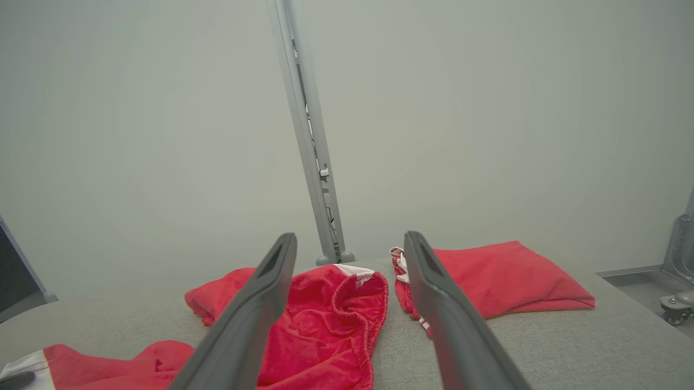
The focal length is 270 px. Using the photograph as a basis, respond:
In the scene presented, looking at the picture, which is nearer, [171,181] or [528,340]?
[528,340]

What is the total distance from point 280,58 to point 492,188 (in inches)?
23.58

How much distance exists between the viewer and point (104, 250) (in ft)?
2.445

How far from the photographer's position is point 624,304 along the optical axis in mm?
278

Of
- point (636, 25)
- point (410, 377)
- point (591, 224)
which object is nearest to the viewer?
point (410, 377)

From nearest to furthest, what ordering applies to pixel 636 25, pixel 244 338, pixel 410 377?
pixel 244 338
pixel 410 377
pixel 636 25

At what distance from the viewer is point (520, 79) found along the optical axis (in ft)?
1.943

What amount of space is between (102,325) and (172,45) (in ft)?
1.908

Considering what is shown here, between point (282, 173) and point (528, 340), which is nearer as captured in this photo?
point (528, 340)

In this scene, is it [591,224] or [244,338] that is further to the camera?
[591,224]

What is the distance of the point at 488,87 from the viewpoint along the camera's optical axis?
0.603 meters

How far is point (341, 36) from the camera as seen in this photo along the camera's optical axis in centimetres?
59.7

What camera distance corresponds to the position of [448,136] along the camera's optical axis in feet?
2.101

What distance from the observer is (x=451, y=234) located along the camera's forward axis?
2.331ft

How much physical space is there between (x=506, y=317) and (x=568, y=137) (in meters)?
0.557

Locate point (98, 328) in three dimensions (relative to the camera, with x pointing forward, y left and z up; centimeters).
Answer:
(39.6, 38.4, -21.0)

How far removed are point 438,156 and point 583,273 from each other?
0.378 meters

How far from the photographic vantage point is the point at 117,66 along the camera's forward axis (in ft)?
1.995

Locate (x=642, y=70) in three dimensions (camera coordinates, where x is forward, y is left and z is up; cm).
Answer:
(56.2, -66.9, 27.9)

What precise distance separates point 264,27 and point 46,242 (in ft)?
2.885

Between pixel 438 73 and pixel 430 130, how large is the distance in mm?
128

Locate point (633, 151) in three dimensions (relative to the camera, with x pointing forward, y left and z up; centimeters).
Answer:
(61.3, -69.2, 10.1)

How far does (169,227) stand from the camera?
0.723m
